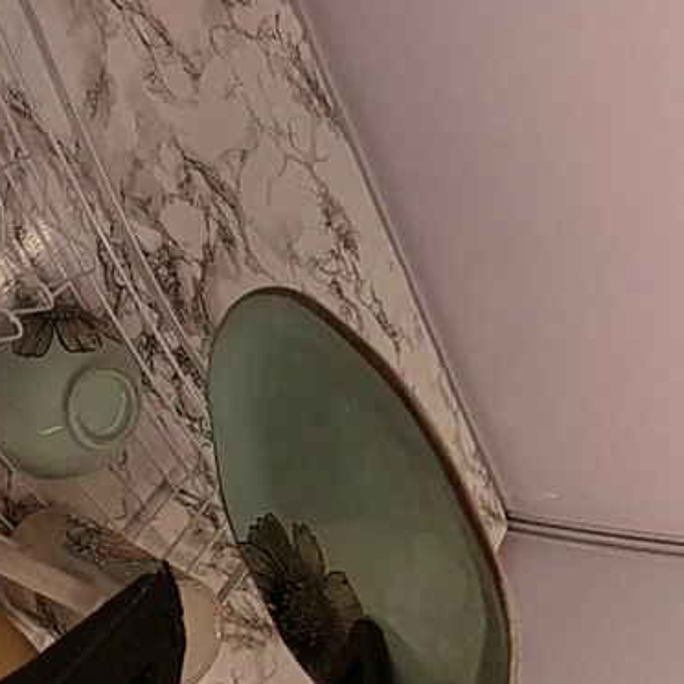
If a perception system reported the flower mug at pixel column 107, row 556's side relative to the gripper in the camera view with left and right swapped by a bug, which side would it report, left or right?
right
If the left half of the photo were blacked out, could you still see the part of the small green bowl at pixel column 61, row 405?
no
Assuming x increases rightward, does the flower mug at pixel column 107, row 556 have a smaller x-coordinate than the image's centre pixel?
yes
